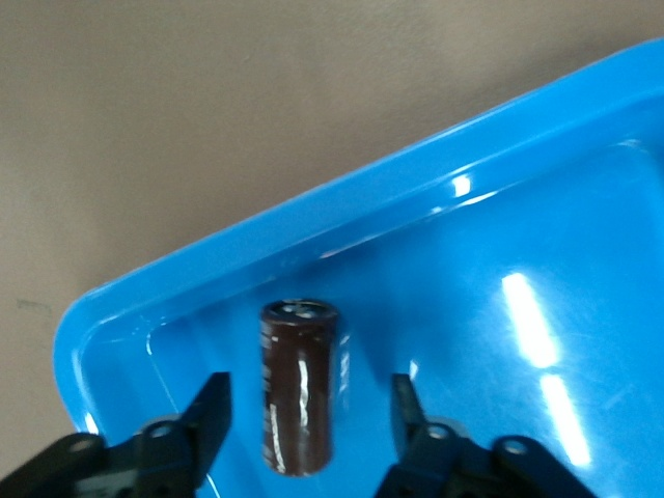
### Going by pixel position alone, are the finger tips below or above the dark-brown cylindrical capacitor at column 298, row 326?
below

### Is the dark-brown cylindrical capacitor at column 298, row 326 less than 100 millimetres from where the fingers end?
yes

